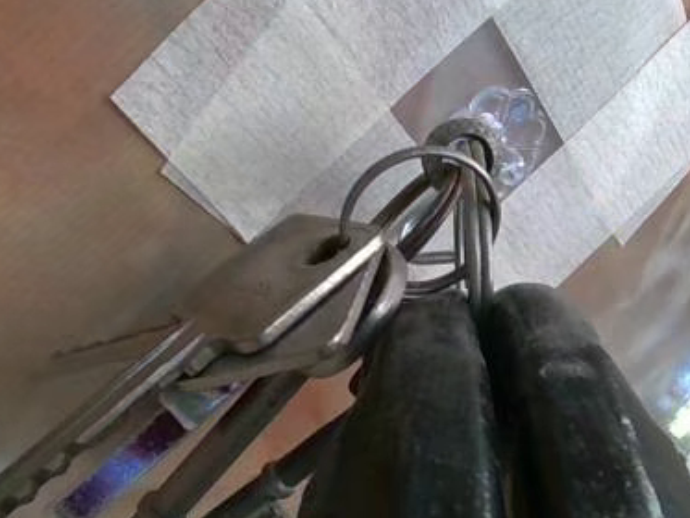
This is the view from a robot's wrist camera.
Operator: Pixel (213,95) — depth? Give it in m.
Robot: Pixel (213,95) sits 0.11 metres from the camera.
Operator: Please tell me the depth of pixel (533,97) as seen from the camera. Give it in m.
Robot: From the look of it, pixel (533,97) is 0.13 metres from the camera.
Operator: Find the distance between pixel (418,30) and the camera. Give it in m.
Robot: Pixel (418,30) lies at roughly 0.12 metres from the camera.
Operator: Which one is closer to the lens, pixel (659,322) or pixel (156,300), in this image?
Robot: Of pixel (156,300) and pixel (659,322), the one nearer the lens is pixel (156,300).
